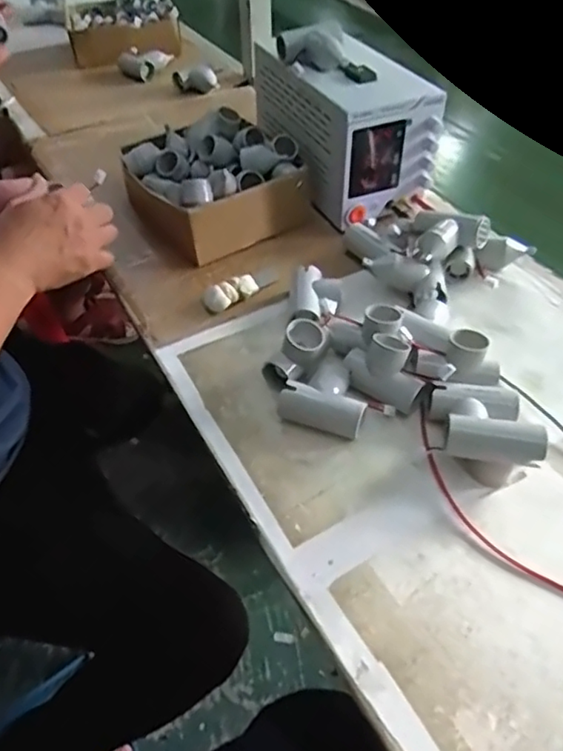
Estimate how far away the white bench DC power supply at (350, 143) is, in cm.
75.1
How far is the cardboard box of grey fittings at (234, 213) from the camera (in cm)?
74.4
